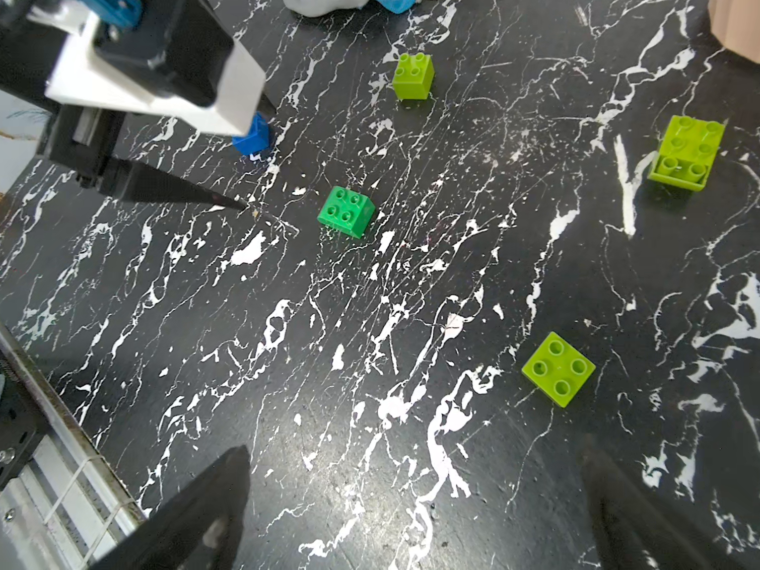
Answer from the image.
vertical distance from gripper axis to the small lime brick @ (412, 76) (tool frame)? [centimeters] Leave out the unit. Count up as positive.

+9.9

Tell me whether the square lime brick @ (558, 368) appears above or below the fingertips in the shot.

above

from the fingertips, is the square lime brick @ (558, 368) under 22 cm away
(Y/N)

Y

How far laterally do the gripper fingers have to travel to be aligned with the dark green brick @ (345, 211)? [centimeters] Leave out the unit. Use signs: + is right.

-6.4

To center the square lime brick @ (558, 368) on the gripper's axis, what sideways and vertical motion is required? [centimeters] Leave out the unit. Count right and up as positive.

(+8.8, -5.8)

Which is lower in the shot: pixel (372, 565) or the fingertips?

pixel (372, 565)

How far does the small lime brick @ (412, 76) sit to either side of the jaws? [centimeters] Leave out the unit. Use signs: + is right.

-0.8

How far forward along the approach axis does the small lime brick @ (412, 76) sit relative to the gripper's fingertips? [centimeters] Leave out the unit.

29.9

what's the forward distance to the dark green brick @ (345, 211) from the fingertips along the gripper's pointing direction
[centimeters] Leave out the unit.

22.2

